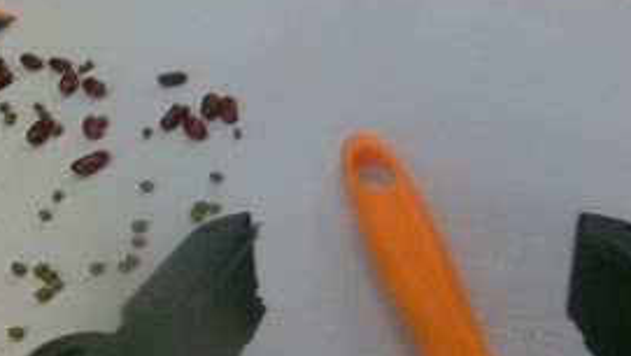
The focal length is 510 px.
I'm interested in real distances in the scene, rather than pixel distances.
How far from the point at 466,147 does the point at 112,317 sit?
15.0cm

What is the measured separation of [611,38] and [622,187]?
0.11 metres

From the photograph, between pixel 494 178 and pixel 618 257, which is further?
pixel 494 178

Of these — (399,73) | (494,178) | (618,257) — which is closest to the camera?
(618,257)

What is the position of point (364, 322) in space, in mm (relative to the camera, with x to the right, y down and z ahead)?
(16, 47, 162)

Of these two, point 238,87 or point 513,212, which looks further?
point 238,87

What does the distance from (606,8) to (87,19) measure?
30.9 cm

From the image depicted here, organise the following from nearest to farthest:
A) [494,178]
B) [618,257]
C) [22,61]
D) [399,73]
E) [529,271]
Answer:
[618,257] < [529,271] < [494,178] < [399,73] < [22,61]

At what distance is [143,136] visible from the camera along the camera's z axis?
24.6 centimetres

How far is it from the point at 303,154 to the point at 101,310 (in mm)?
98

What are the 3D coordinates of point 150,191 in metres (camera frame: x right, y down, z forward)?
(-0.068, 0.006, 0.219)

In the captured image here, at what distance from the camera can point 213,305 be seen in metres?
0.08

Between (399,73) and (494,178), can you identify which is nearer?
(494,178)

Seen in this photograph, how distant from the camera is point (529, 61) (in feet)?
0.81

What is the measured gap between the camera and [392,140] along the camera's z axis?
22.1 cm

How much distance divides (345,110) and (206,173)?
0.07 m

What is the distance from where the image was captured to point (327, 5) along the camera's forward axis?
0.31 metres

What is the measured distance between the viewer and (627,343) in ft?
0.23

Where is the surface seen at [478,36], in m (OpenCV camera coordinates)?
(0.088, -0.076, 0.269)

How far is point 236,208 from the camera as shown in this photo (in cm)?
20.6

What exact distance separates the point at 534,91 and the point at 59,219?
0.703ft

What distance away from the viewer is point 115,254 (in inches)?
7.80

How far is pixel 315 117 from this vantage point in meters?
0.24
